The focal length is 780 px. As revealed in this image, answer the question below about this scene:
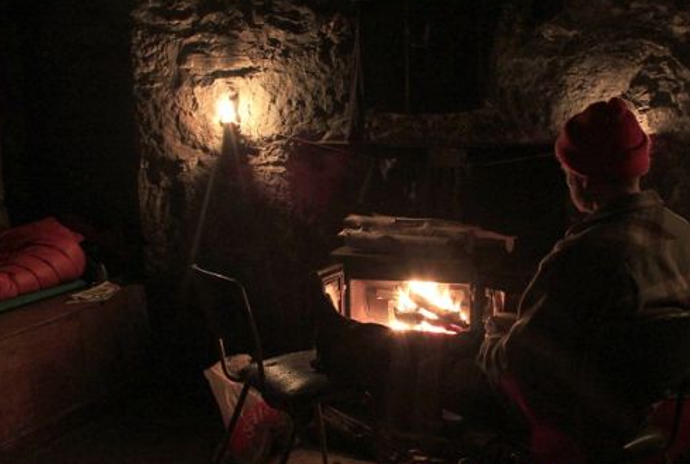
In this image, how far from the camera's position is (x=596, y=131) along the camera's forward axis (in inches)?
120

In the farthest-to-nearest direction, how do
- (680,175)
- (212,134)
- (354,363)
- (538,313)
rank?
(212,134) > (680,175) > (354,363) > (538,313)

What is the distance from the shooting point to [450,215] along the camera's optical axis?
4911 mm

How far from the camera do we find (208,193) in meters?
5.57

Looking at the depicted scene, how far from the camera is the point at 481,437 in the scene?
4.51 metres

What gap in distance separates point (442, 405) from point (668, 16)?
256 centimetres

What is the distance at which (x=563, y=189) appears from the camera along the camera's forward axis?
4.67m

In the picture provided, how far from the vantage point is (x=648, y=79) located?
447 centimetres

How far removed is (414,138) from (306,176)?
2.60 ft

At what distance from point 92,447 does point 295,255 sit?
70.8 inches

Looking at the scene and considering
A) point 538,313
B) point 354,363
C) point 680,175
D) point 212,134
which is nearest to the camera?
point 538,313

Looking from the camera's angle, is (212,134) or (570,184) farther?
(212,134)

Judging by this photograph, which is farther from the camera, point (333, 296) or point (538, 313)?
point (333, 296)

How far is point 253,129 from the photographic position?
540cm

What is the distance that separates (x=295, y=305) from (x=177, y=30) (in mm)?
2092

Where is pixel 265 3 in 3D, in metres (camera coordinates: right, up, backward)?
(-0.53, 1.52, -5.25)

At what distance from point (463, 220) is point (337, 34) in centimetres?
143

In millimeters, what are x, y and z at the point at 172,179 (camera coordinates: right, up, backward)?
(-1248, 377, -5692)

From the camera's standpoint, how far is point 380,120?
501 centimetres

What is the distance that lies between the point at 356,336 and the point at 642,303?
140 centimetres

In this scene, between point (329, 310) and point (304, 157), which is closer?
point (329, 310)

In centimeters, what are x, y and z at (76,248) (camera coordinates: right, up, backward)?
(-189, -12, -552)

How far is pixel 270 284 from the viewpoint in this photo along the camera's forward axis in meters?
5.53
